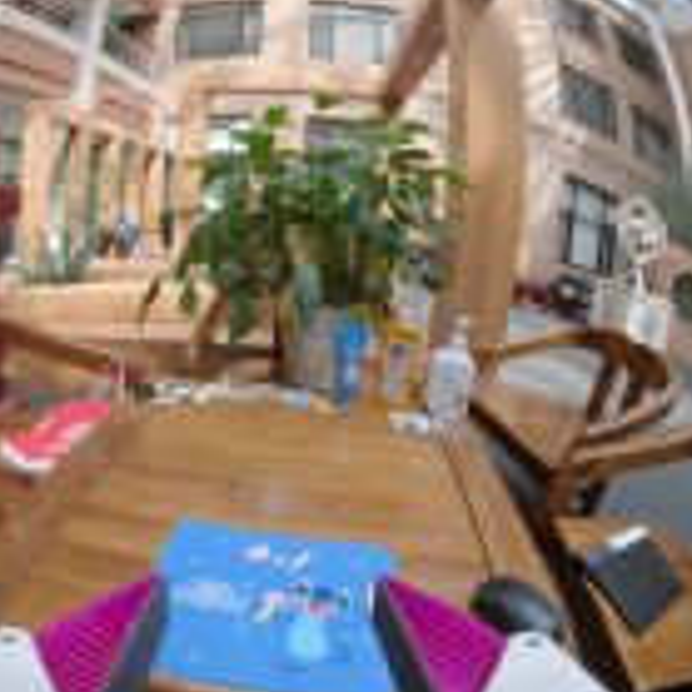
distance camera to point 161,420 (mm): 696
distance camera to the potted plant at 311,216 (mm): 1229
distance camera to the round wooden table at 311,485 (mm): 580
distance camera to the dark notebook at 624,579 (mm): 631
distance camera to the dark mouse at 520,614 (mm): 349
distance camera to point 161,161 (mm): 6748
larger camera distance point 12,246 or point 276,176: point 12,246
